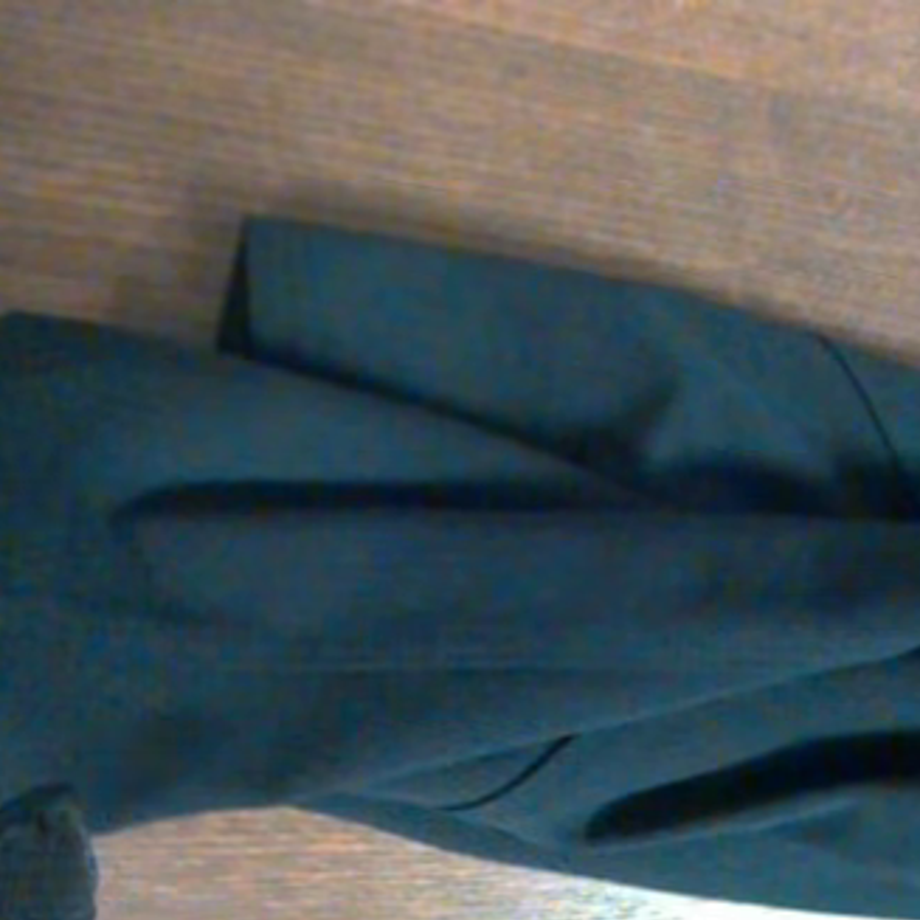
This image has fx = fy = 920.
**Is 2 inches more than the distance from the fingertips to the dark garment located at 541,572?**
no

